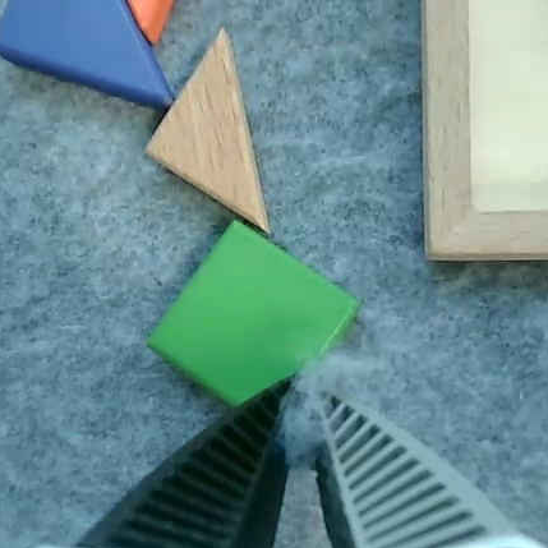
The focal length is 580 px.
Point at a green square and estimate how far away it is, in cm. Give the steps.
Pixel: (252, 309)
Edge pixels: (206, 389), (298, 260)
Apparent size = √((298 - 206)² + (389 - 260)²) = 158 px
Actual size ≈ 3.5 cm
Depth = focal length · actual size / apparent size = 580 · 3.5 / 158 = 12.8 cm
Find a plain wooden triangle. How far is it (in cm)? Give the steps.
Pixel: (215, 133)
Edge pixels: (146, 151), (248, 130)
Apparent size = √((248 - 146)² + (151 - 130)²) = 104 px
Actual size ≈ 2.5 cm
Depth = focal length · actual size / apparent size = 580 · 2.5 / 104 = 13.9 cm
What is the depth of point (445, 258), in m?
0.13
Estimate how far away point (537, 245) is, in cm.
12.7
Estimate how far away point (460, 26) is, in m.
0.13
